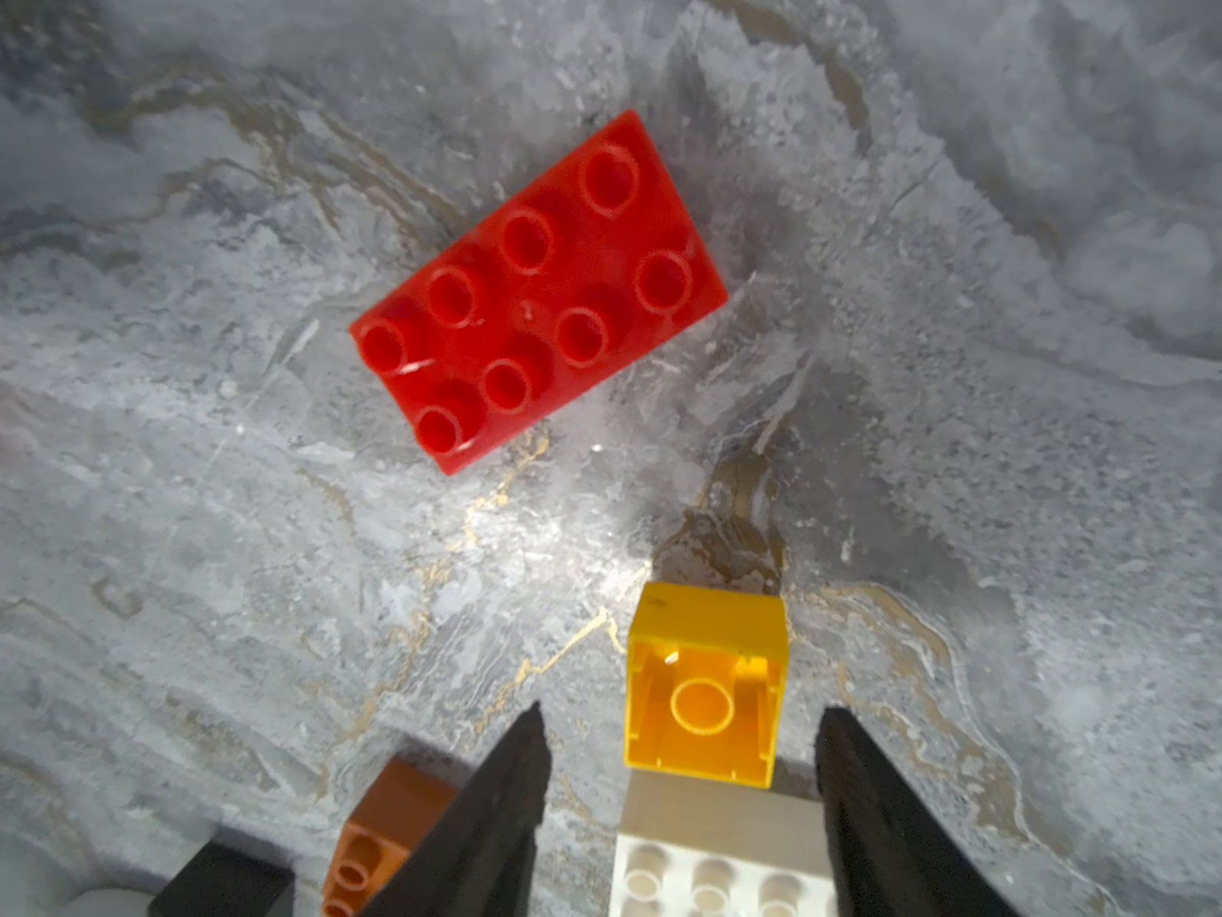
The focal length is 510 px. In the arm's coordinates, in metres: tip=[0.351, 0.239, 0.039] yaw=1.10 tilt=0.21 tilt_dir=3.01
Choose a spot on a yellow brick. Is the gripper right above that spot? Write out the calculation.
Yellow brick: pixel (703, 636)
Going straight down, the gripper lands at: (695, 694)
Offset right in the image ≈ 0.001 m
Offset up in the image ≈ 0.013 m
Image right, in the arm's axes = (cos(yaw), sin(yaw)) = (cos(1.10), sin(1.10)) = (0.454, 0.891)
Image up, in the arm's axes = (-sin(yaw), cos(yaw)) = (-0.891, 0.454)
Move = offset right × image right + offset up × image up = 0.001 × (0.454, 0.891) + 0.013 × (-0.891, 0.454) = (-0.011, 0.007) m
New position = tip + move = (0.351, 0.239) + (-0.011, 0.007) = (0.340, 0.246) m
Length of the move = √((-0.011)² + 0.007²) = 0.013 m
Lined up (within 0.02 m)? 0.013 < 0.02, so yes
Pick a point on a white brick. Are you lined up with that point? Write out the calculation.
White brick: pixel (722, 850)
Going straight down, the gripper lands at: (695, 694)
Offset right in the image ≈ 0.007 m
Offset up in the image ≈ -0.045 m
Image right, in the arm's axes = (cos(yaw), sin(yaw)) = (cos(1.10), sin(1.10)) = (0.454, 0.891)
Image up, in the arm's axes = (-sin(yaw), cos(yaw)) = (-0.891, 0.454)
Move = offset right × image right + offset up × image up = 0.007 × (0.454, 0.891) + (-0.045) × (-0.891, 0.454) = (0.043, -0.014) m
New position = tip + move = (0.351, 0.239) + (0.043, -0.014) = (0.394, 0.225) m
Length of the move = √(0.043² + (-0.014)²) = 0.045 m
Lined up (within 0.02 m)? 0.045 ≥ 0.02, so no
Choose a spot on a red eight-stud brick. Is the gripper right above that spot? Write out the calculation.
Red eight-stud brick: pixel (538, 293)
Going straight down, the gripper lands at: (695, 694)
Offset right in the image ≈ -0.028 m
Offset up in the image ≈ 0.074 m
Image right, in the arm's axes = (cos(yaw), sin(yaw)) = (cos(1.10), sin(1.10)) = (0.454, 0.891)
Image up, in the arm's axes = (-sin(yaw), cos(yaw)) = (-0.891, 0.454)
Move = offset right × image right + offset up × image up = -0.028 × (0.454, 0.891) + 0.074 × (-0.891, 0.454) = (-0.079, 0.009) m
New position = tip + move = (0.351, 0.239) + (-0.079, 0.009) = (0.272, 0.248) m
Length of the move = √((-0.079)² + 0.009²) = 0.080 m
Lined up (within 0.02 m)? 0.080 ≥ 0.02, so no
